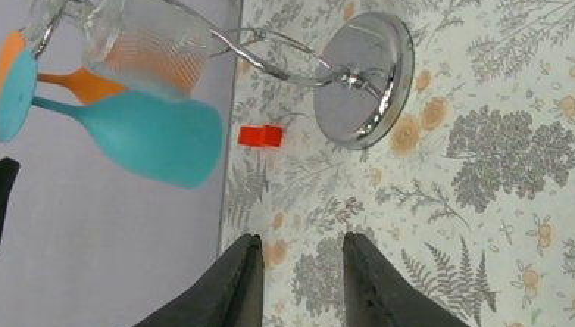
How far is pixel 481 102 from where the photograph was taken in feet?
1.762

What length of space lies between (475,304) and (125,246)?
581mm

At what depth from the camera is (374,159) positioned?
2.131 feet

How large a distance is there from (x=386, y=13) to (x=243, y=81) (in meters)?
0.338

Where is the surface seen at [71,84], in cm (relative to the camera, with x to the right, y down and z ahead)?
(-17.8, -6.5, 53.0)

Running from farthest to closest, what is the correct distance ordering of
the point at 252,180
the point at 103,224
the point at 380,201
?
the point at 103,224, the point at 252,180, the point at 380,201

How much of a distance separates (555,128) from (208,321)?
0.438m

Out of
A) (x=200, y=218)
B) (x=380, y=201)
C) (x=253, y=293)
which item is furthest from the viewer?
(x=200, y=218)

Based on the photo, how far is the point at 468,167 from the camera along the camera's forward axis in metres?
0.537

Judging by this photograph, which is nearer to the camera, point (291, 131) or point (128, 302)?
point (291, 131)

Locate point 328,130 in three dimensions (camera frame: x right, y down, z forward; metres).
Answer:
(0.045, -0.036, 0.698)

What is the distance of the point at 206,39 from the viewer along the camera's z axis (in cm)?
46.8

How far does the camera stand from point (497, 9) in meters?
0.541

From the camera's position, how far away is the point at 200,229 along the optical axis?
0.995 metres

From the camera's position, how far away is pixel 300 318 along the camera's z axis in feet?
2.328

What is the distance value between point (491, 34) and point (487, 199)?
144 mm

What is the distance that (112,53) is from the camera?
0.437 m

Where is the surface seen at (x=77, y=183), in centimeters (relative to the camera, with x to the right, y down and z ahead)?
(-30.0, 2.8, 91.6)

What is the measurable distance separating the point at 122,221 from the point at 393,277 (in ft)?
2.873

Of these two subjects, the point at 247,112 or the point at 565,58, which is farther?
the point at 247,112

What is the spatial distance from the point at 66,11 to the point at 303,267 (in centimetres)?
40.2

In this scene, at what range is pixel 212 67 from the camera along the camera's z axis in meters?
1.065

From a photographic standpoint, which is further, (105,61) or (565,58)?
(565,58)
